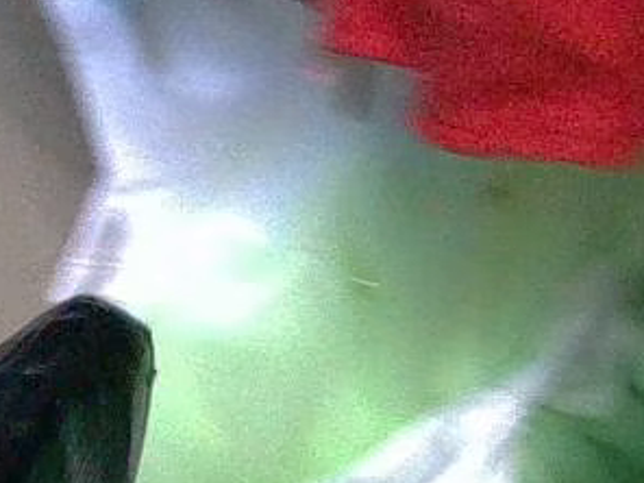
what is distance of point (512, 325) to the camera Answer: 32.7 centimeters
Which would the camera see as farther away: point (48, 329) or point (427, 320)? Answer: Point (427, 320)
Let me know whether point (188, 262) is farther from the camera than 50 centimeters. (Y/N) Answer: N
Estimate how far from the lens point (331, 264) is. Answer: 28.0 centimeters
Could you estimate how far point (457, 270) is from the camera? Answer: 30.4 centimeters
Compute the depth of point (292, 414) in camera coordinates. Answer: 30.0 centimeters
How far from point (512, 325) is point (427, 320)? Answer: 4.1 centimeters
